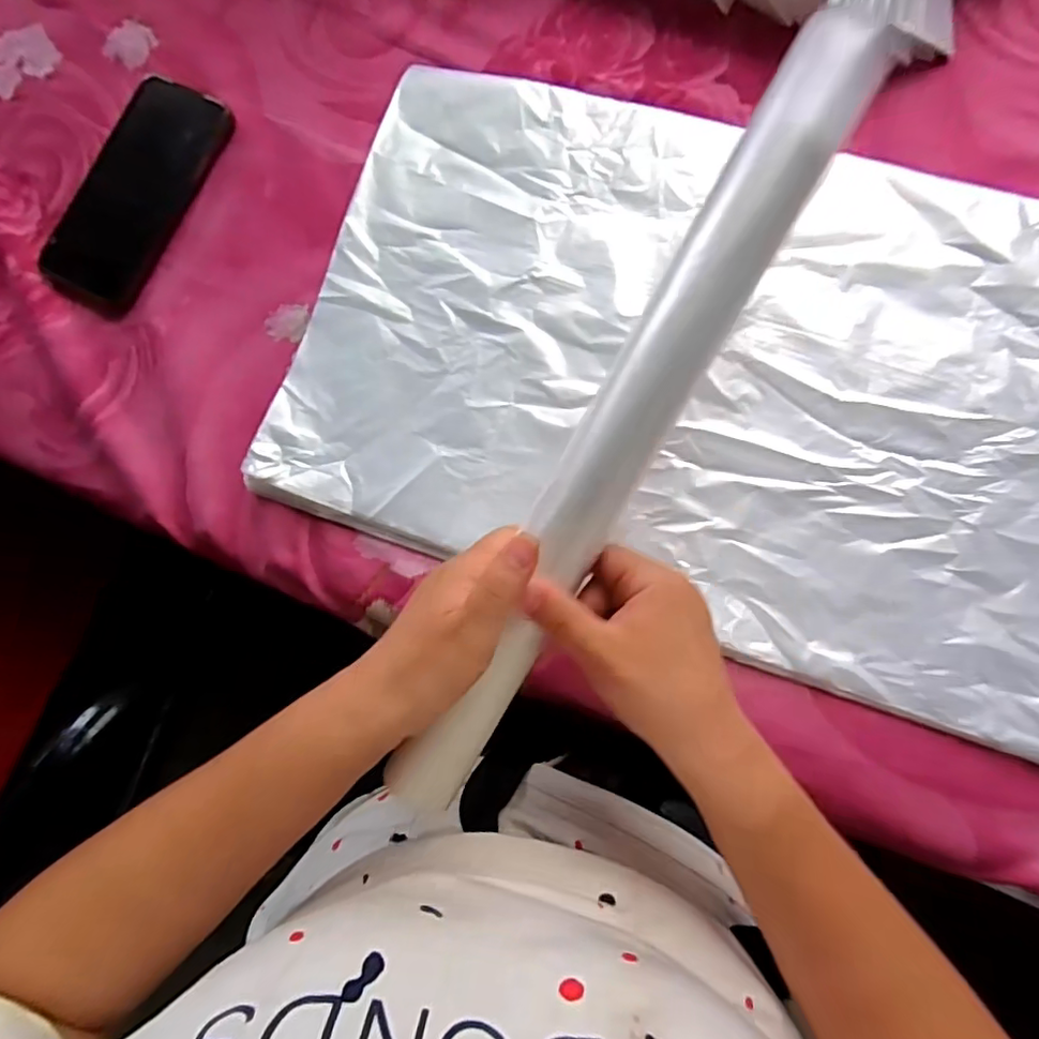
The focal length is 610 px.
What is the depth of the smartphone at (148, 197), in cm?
42.1
